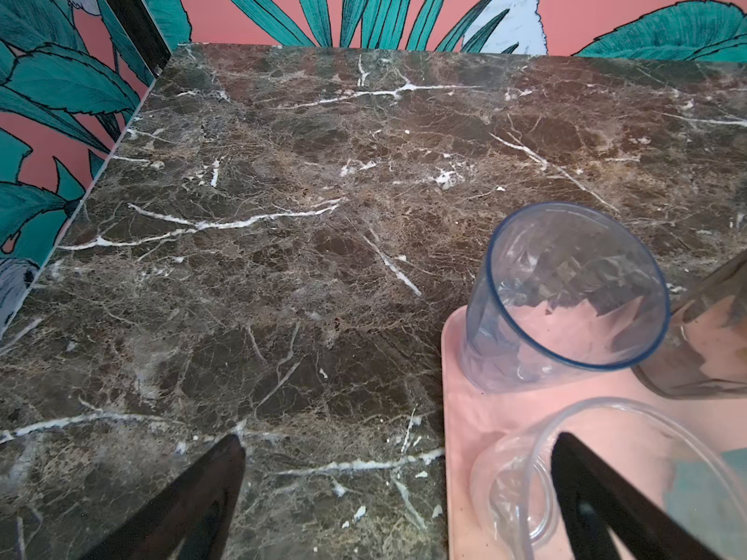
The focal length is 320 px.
What's the left-right and up-down distance between where the gripper is pointing and the frosted tumbler at (x=567, y=257)?
10.1 cm right, 1.3 cm up
After a 20 cm push forward along its pointing axis, is the end effector still shy of the frosted tumbler at (x=567, y=257)?
No
